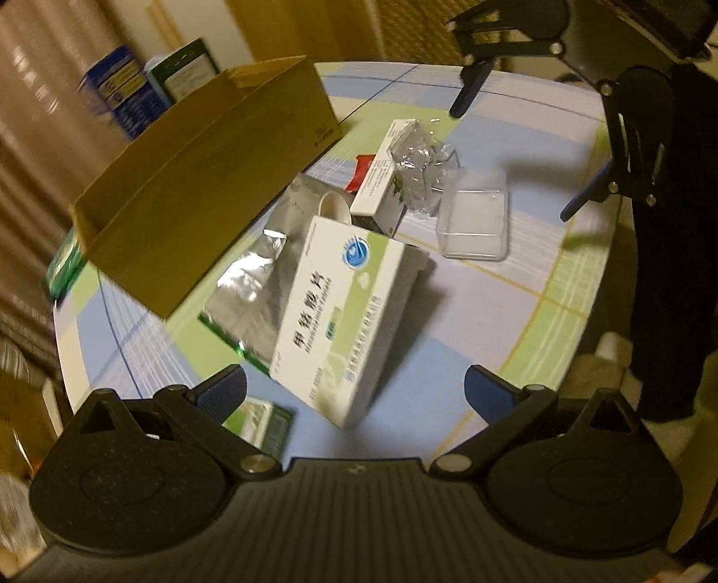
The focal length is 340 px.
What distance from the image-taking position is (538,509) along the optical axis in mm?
42

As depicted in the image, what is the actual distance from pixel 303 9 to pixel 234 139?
0.766 m

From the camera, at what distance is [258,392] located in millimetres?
249

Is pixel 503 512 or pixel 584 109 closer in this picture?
pixel 503 512

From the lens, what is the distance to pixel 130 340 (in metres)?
0.335

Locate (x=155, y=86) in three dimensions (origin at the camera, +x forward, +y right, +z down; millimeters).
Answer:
(429, -352, -351)

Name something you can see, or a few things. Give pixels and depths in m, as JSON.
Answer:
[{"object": "white-and-green medicine box", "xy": [342, 315], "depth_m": 0.196}, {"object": "checked tablecloth", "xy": [425, 380], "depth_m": 0.216}]

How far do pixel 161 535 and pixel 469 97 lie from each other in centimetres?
26.1

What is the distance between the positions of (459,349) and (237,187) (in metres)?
0.276

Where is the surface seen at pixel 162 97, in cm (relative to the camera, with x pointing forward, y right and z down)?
(45.0, -34.5, -33.5)

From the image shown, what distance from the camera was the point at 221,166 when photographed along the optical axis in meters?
0.310

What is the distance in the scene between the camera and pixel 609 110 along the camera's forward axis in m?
0.136

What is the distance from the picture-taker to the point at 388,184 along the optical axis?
277mm

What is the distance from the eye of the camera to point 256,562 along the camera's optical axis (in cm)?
3.5

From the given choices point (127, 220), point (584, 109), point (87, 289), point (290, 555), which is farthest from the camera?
point (87, 289)

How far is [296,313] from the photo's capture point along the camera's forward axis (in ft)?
0.710

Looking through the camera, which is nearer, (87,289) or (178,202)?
(178,202)

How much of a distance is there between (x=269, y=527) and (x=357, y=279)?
156 mm
